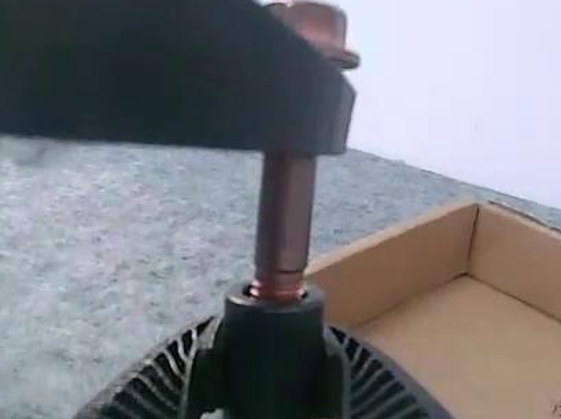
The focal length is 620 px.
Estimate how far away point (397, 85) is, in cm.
44.9
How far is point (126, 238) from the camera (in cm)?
31.2
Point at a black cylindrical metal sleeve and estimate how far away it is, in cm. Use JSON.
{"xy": [270, 343], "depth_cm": 11.5}
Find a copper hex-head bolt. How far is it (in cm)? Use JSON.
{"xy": [318, 21], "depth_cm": 11.2}
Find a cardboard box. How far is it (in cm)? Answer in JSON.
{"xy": [471, 293], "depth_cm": 30.0}
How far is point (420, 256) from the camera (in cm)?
27.9
